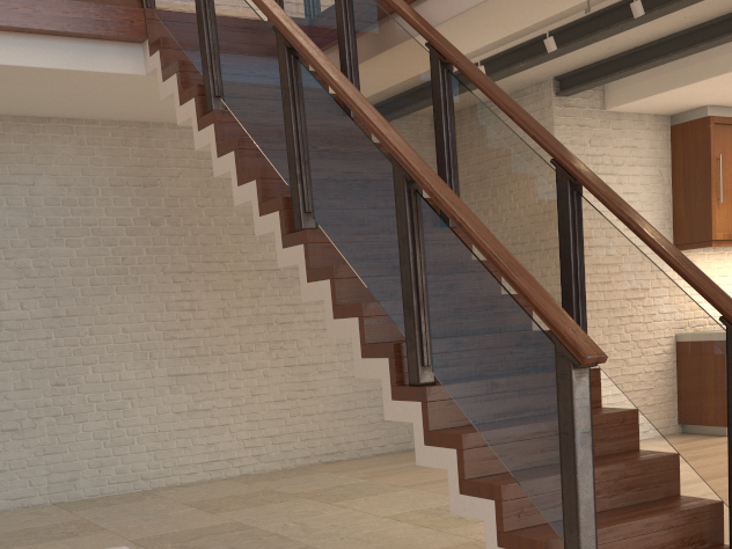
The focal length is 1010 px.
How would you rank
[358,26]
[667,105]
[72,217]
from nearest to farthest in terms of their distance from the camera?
[358,26] < [72,217] < [667,105]

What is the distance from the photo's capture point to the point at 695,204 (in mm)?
8949

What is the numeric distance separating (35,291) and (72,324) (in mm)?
352

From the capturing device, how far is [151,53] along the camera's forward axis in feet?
22.9

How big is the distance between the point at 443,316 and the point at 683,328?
103 centimetres

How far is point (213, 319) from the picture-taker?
8.66 meters

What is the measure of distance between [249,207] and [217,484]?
2.33 metres

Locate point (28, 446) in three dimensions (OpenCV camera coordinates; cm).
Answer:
(-257, 131, 785)

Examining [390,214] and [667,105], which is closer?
[390,214]

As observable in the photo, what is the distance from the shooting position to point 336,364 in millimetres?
9173

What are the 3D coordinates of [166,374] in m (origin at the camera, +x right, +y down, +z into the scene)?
(-1.62, 0.81, 8.42)

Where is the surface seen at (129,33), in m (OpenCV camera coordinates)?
(-1.45, -1.44, 6.97)

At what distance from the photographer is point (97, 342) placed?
8.18m

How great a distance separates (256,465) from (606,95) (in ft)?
14.0

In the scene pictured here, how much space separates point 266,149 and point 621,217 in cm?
203

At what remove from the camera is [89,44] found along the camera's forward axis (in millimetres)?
6956

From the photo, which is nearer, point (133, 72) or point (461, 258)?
point (461, 258)

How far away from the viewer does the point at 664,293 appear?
438cm

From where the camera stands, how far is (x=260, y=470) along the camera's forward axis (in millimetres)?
8730

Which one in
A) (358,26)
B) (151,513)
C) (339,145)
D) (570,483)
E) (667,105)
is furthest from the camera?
(667,105)

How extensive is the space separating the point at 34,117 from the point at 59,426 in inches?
89.5

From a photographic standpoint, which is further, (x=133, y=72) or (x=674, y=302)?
(x=133, y=72)

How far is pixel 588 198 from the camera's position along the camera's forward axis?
871 cm
